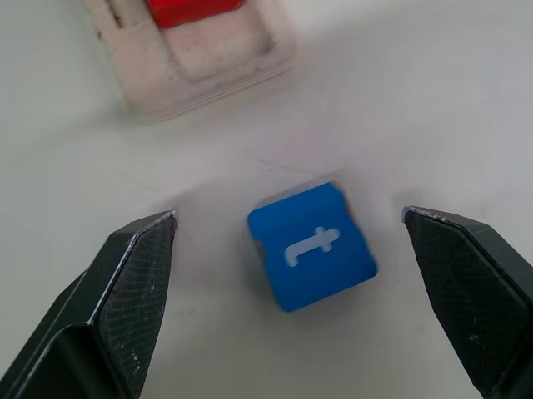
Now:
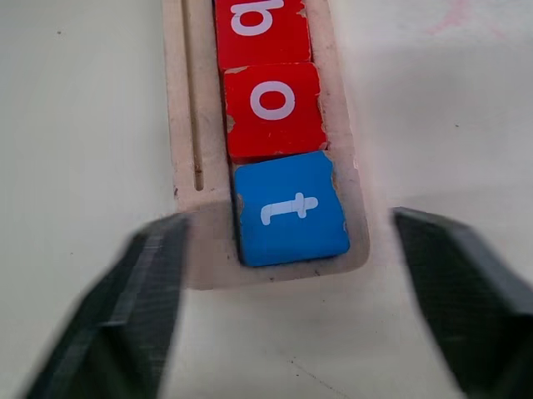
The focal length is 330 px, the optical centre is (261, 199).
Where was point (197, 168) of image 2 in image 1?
[114, 9]
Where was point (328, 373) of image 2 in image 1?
[296, 149]
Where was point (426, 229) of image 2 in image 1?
on the gripper
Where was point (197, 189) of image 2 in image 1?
[121, 27]
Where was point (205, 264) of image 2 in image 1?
[151, 90]
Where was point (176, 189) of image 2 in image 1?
[99, 31]
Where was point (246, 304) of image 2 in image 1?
[202, 112]
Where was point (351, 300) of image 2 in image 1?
[295, 82]
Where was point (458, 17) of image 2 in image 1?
out of view
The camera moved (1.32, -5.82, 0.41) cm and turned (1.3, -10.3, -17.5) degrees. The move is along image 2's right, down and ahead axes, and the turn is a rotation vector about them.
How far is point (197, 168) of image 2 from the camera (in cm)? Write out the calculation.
In image 1: (114, 9)
Lens distortion: small
Corrected for the turn = (114, 9) rotated by (-1.3, 10.3, 17.5) degrees = (239, 2)
Disparity in y = 2 - 168 = -166 px
Pixels from centre = 2 - 199 = -197 px
Depth = (focal length × move down - pixels from centre × move ahead) / disparity = (330 × (-5.82) - (-197) × 0.41) / (-166) = (-1920.6 - (-80.77)) / (-166) = -1839.83 / (-166) = 11.1 cm
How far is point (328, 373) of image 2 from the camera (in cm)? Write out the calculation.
In image 1: (296, 149)
Lens distortion: small
Corrected for the turn = (296, 149) rotated by (-1.3, 10.3, 17.5) degrees = (370, 177)
Disparity in y = 177 - 373 = -196 px
Pixels from centre = 177 - 199 = -22 px
Depth = (focal length × move down - pixels from centre × move ahead) / disparity = (330 × (-5.82) - (-22) × 0.41) / (-196) = (-1920.6 - (-9.02)) / (-196) = -1911.58 / (-196) = 9.8 cm
